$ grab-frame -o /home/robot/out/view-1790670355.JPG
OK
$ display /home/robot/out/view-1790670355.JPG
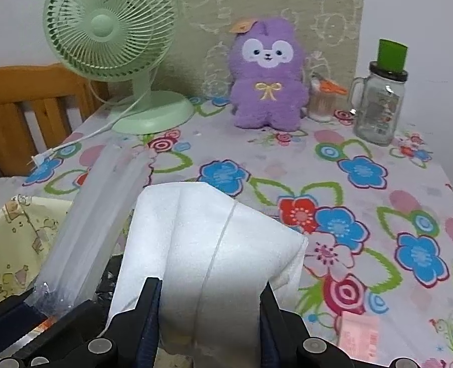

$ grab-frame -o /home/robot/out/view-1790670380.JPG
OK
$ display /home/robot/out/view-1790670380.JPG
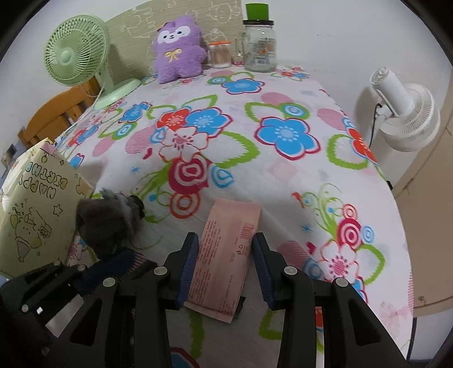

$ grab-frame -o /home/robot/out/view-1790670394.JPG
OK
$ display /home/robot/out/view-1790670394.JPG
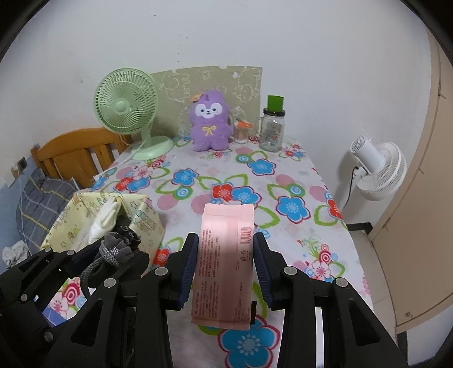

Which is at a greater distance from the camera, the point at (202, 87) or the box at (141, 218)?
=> point at (202, 87)
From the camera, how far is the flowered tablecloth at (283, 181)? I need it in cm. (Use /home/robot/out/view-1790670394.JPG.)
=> 44.2
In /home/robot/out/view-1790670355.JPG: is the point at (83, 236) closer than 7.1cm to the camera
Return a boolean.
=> False
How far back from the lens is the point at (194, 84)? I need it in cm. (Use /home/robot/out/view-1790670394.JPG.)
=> 54.9
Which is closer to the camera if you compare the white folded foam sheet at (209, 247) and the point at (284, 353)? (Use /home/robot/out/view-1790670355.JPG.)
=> point at (284, 353)
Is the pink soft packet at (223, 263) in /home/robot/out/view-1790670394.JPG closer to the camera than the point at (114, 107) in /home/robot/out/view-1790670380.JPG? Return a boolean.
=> True
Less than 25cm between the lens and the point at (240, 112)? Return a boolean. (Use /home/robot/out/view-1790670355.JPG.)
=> False
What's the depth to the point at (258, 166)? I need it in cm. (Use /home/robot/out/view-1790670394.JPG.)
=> 49.6
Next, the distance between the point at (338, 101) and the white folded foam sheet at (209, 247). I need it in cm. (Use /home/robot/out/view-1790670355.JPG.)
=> 57.7
